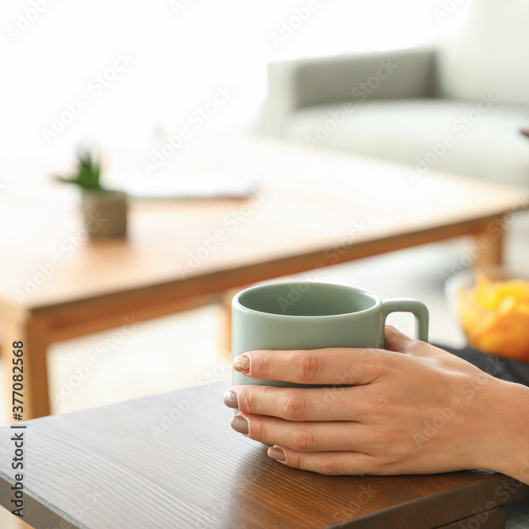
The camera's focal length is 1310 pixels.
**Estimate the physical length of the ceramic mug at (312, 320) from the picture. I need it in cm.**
12.7

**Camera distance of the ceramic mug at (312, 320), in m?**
0.829

